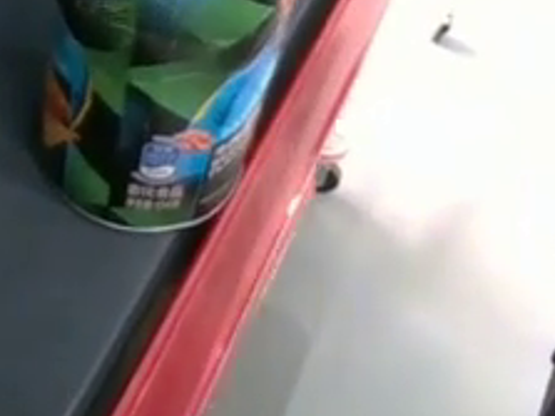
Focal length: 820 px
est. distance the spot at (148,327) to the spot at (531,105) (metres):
1.57
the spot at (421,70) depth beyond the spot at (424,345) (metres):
0.34
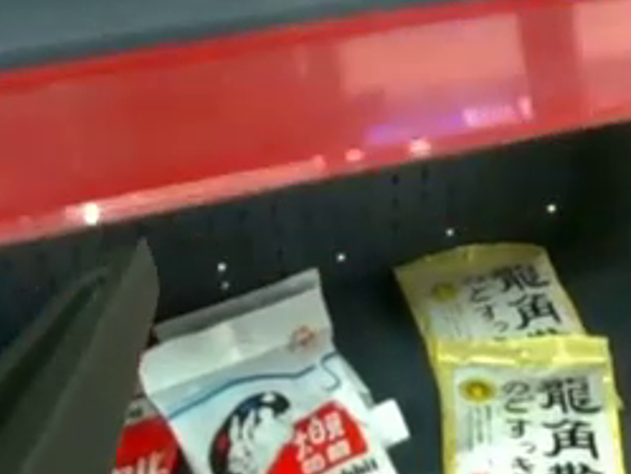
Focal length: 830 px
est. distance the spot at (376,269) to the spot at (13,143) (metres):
0.51
